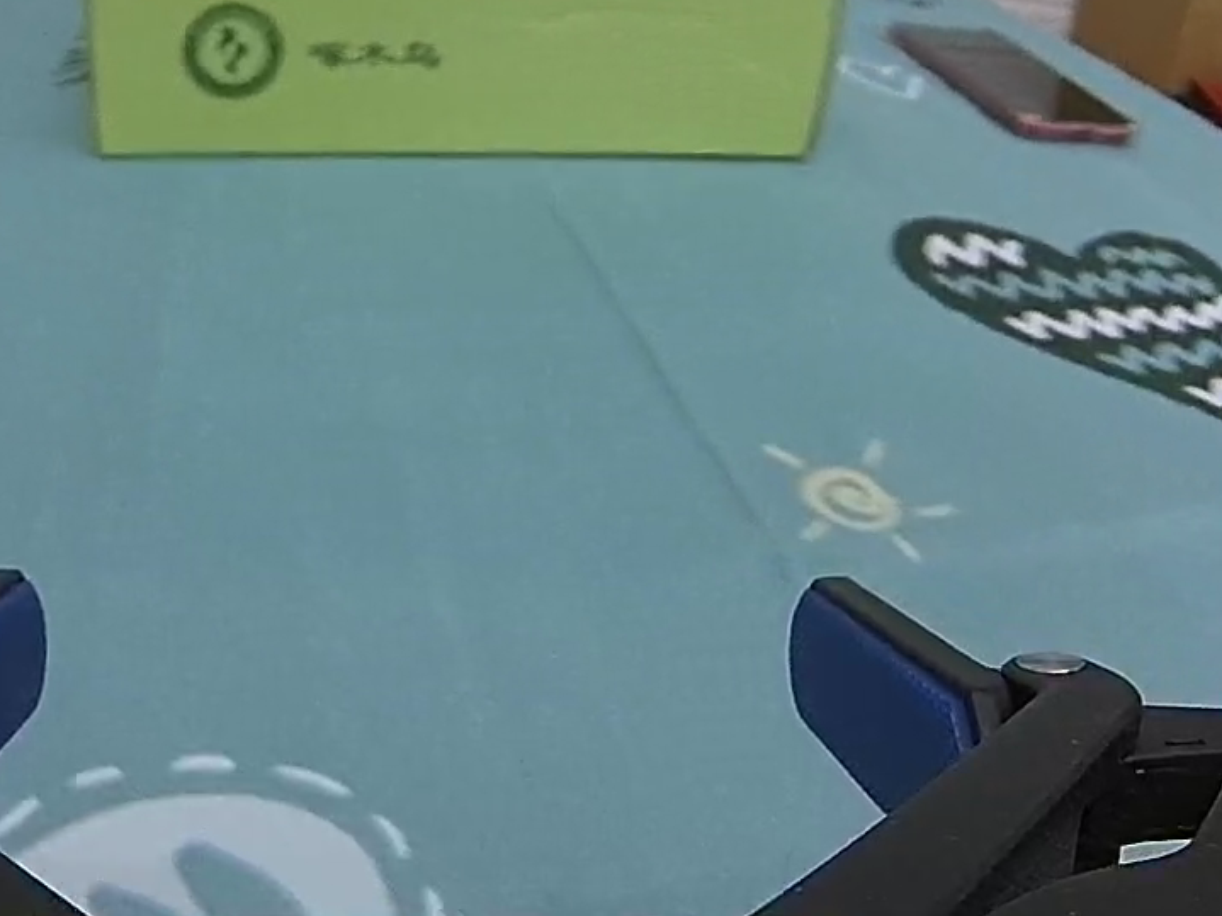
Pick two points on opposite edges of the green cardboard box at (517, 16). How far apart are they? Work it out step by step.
Real size ≈ 28.0 cm
Opposite edges: (87, 15), (838, 17)
Apparent size = √((838 - 87)² + (17 - 15)²) = 751 px
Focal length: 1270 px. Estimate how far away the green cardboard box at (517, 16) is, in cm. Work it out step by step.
Distance = focal length × real size / apparent size = 1270 × 28.0 / 751 = 47.4 cm
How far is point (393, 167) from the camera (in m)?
0.46
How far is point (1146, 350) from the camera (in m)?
0.37
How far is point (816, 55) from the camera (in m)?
0.47
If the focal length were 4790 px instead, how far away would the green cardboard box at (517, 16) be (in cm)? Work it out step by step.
Distance = focal length × real size / apparent size = 4790 × 28.0 / 751 = 178.6 cm
